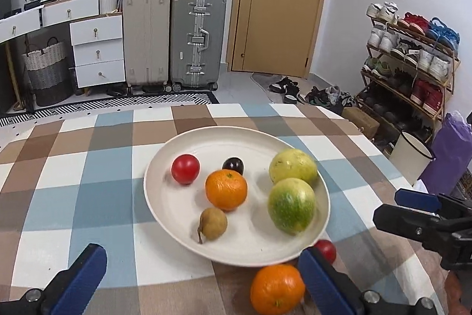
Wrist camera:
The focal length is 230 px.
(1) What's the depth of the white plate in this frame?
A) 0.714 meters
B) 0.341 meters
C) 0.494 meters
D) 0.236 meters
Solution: D
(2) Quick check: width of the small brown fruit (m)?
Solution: 0.025 meters
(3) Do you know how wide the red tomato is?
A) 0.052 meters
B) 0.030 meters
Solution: B
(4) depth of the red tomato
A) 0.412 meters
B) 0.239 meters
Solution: B
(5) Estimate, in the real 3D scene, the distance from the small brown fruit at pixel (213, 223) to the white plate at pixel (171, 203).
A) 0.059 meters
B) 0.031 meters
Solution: A
